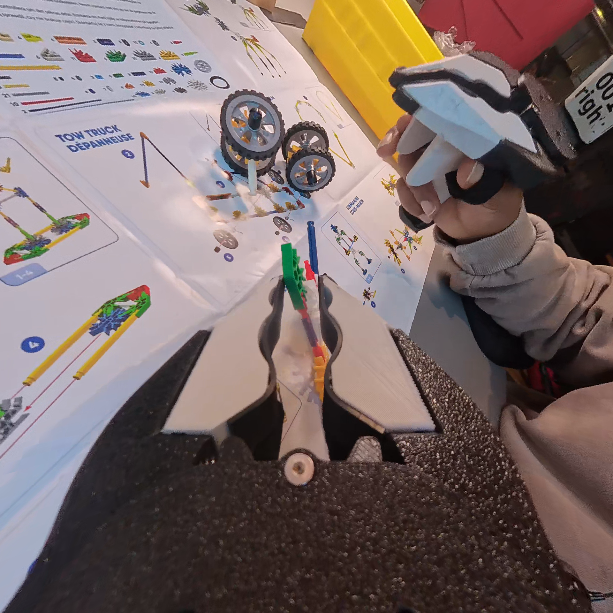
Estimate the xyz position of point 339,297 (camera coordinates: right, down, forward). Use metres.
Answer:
(0.015, -0.004, 0.115)

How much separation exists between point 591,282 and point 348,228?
311 millimetres

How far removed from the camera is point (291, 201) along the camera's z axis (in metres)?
0.242

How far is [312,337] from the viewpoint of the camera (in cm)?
18.5

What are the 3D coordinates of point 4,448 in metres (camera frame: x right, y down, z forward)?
(-0.111, 0.052, 0.094)

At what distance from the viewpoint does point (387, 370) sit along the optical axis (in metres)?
0.080

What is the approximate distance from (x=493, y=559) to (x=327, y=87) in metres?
0.506

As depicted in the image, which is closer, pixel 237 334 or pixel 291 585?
pixel 291 585

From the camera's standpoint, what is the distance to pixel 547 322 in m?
0.317

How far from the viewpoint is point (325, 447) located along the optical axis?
168 mm

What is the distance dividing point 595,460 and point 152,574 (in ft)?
1.054

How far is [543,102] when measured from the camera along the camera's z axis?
17.9 centimetres

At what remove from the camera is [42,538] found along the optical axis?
0.092 meters

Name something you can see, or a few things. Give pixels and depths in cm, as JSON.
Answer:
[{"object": "loose blue rod", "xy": [311, 244], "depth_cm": 21.4}, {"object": "instruction sheet", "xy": [109, 252], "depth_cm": 13.8}, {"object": "orange connector", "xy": [319, 365], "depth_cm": 17.9}, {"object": "green connector", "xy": [291, 265], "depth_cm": 13.6}]

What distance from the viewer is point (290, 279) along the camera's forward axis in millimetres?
137

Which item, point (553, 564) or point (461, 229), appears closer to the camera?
point (553, 564)

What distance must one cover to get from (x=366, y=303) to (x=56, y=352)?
0.217 metres

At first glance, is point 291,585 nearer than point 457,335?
Yes
